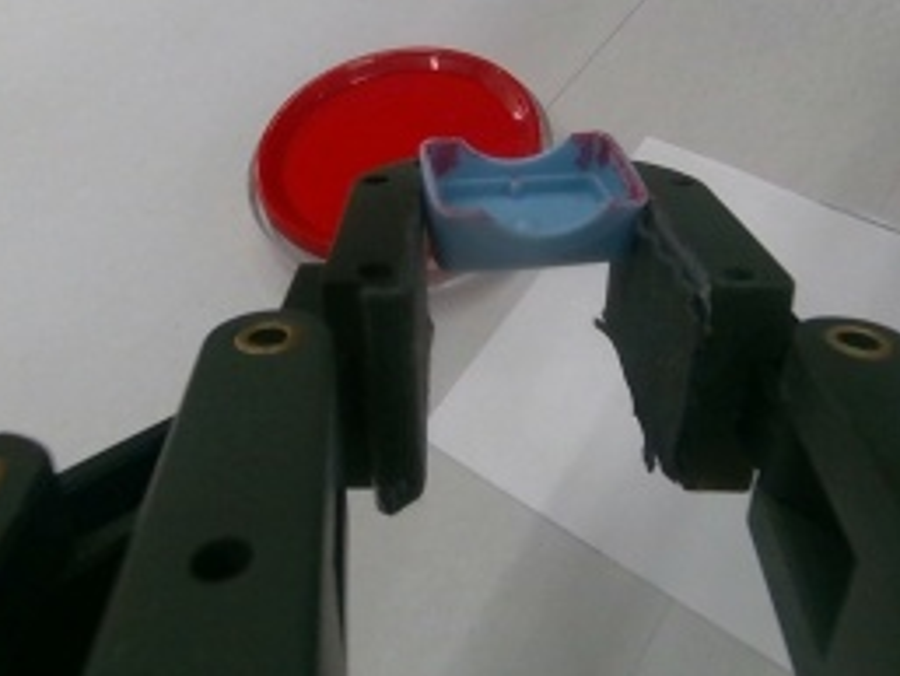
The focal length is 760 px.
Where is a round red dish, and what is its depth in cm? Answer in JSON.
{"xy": [400, 96], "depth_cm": 21.2}
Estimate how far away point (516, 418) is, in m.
0.166
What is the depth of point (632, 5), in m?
0.244
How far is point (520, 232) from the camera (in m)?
0.079
